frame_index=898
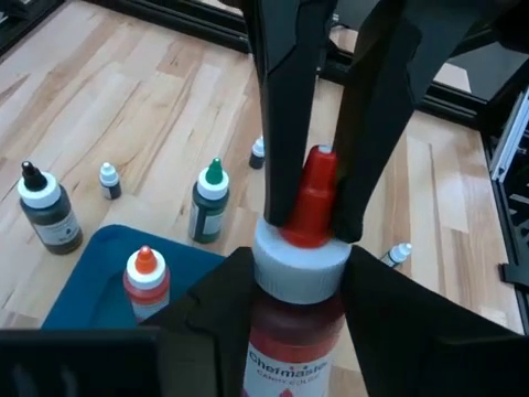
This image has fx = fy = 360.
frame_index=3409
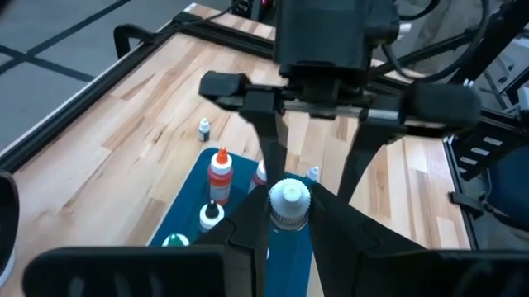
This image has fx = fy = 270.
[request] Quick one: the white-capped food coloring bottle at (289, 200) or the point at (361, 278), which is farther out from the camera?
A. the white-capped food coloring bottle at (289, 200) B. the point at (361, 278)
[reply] A.
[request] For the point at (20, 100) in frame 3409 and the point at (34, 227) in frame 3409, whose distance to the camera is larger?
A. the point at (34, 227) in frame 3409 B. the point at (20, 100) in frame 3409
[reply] B.
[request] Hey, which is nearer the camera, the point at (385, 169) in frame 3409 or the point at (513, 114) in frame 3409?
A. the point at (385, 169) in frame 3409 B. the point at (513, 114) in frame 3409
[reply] A.
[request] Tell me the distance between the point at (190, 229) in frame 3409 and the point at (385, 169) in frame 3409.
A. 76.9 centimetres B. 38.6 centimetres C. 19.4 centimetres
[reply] B.
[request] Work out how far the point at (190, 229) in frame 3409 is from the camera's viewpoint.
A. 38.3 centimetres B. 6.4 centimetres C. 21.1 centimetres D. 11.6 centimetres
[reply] A.
